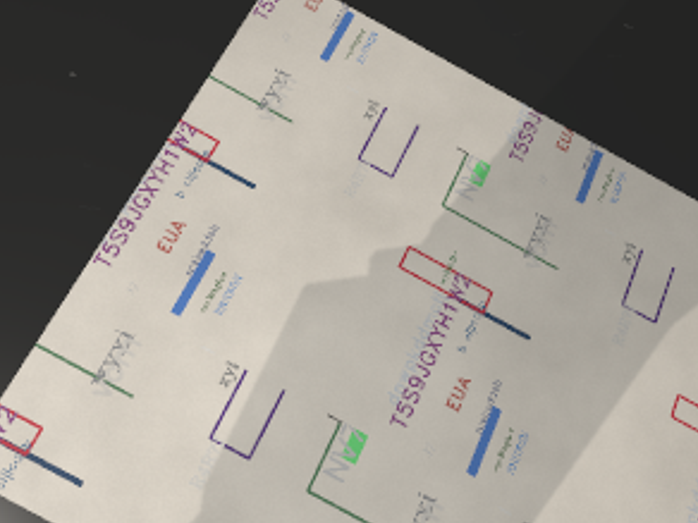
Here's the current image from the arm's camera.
In this picture, how far from the camera is the spot at pixel (326, 502)? Measure in m. A rough figure will do.
0.19 meters

Please tell me the depth of the spot at pixel (696, 493) as seen from the camera. Measure in m. A rough figure will do.
0.22 meters

What distance is the spot at pixel (579, 457) from the camera at? Measure in m. A rough figure will do.
0.21 meters

Give me the range from the camera to the spot at pixel (340, 404). Measure in m. A rough figure will do.
0.20 meters

Is the spot at pixel (252, 309) more than 0.1 meters from where the picture was taken?
yes

What is the true 3D distance from the spot at pixel (252, 309) to the spot at pixel (579, 457)? Measure in m. A rough figure will do.
0.12 meters

How far is the spot at pixel (381, 411) from where the picture was taken? Measure in m. A rough figure will do.
0.20 meters

Need depth of the spot at pixel (151, 94) from the camera. Measure in m. A rough figure will do.
0.21 meters

